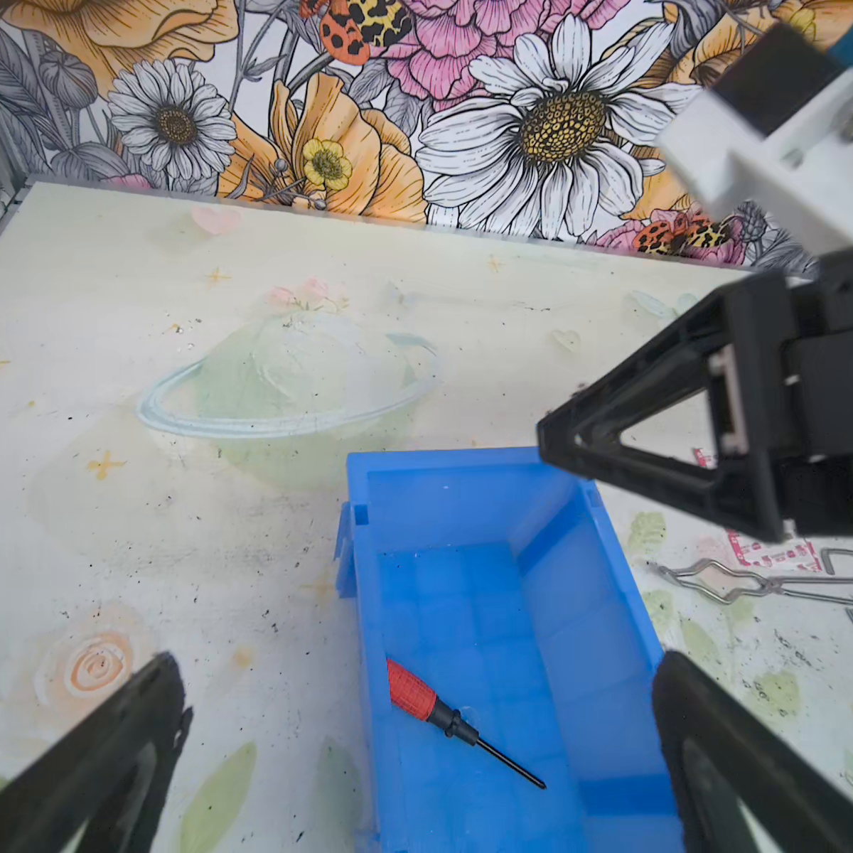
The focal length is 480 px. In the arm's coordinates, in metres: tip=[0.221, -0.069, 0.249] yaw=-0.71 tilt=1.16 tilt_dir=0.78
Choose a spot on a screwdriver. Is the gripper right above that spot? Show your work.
Screwdriver: at (449, 713)
Where the gripper would land: (335, 783)
Error right in the image: about 0.065 m
Error up in the image: about 0.032 m
Image right, in the arm's axes = (cos(yaw), sin(yaw)) = (cos(-0.71), sin(-0.71)) = (0.758, -0.652)
Image up, in the arm's axes = (-sin(yaw), cos(yaw)) = (0.652, 0.758)
Move = error right * image right + error up * image up = 0.065 * (0.758, -0.652) + 0.032 * (0.652, 0.758) = (0.070, -0.018) m
Target = tip + move = (0.221, -0.069) + (0.070, -0.018) = (0.291, -0.087) m
Distance to move = sqrt(0.070^2 + (-0.018)^2) = 0.072 m
Lined up (within 0.02 m)? 0.072 >= 0.02, so no
